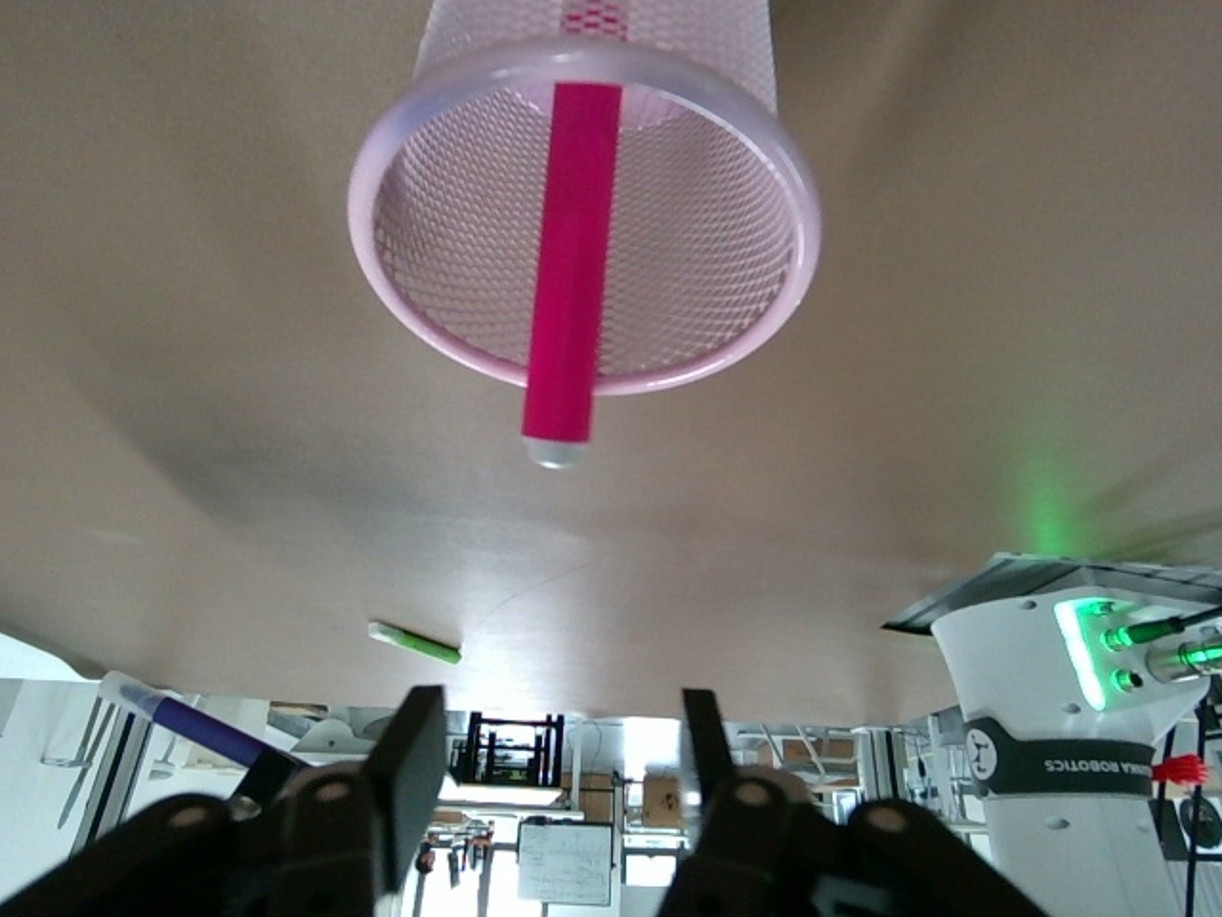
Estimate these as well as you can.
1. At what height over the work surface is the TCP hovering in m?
0.173 m.
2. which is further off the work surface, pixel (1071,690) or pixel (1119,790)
Pixel (1119,790).
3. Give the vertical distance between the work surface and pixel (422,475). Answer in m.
0.000 m.
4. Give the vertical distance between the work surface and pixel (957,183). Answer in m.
0.000 m.
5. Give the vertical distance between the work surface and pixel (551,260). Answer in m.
0.090 m.
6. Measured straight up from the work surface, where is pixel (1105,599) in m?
0.020 m.
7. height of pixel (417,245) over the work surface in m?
0.083 m.
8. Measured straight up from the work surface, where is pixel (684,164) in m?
0.048 m.
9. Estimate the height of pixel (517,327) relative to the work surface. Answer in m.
0.085 m.
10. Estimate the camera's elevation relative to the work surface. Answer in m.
0.198 m.
